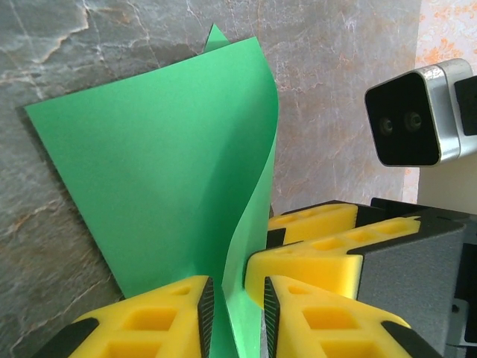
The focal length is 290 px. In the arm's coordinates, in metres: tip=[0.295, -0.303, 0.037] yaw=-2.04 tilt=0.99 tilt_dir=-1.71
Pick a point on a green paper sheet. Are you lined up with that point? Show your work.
Green paper sheet: at (161, 153)
Spot straight below the gripper: (225, 283)
Gap right in the picture ≈ -0.010 m
Gap up in the picture ≈ 0.043 m
Picture right, in the arm's axes = (cos(yaw), sin(yaw)) = (cos(-2.04), sin(-2.04)) = (-0.452, -0.892)
Picture up, in the arm's axes = (-sin(yaw), cos(yaw)) = (0.892, -0.452)
Move = gap right × picture right + gap up × picture up = -0.010 × (-0.452, -0.892) + 0.043 × (0.892, -0.452) = (0.043, -0.011) m
Target = tip + move = (0.295, -0.303) + (0.043, -0.011) = (0.338, -0.314) m
Distance to move = √(0.043² + (-0.011)²) = 0.044 m
Lined up (within 0.02 m)? 0.044 ≥ 0.02, so no
